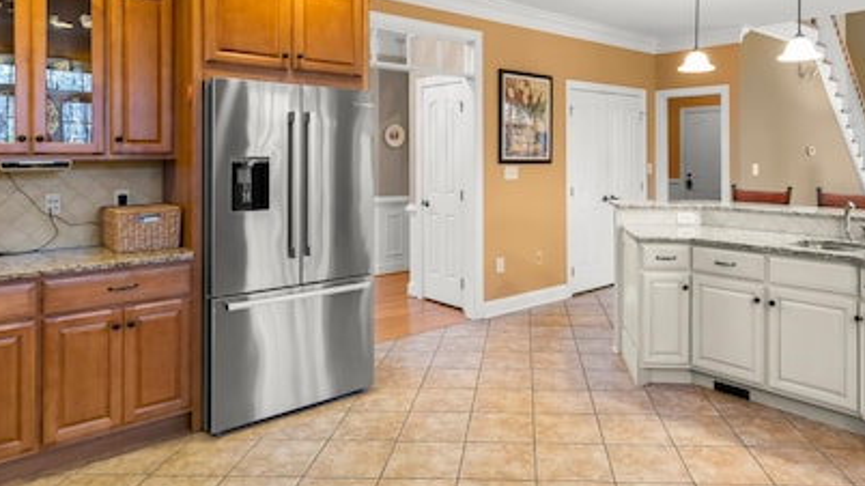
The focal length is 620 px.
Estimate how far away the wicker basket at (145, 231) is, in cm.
304.5
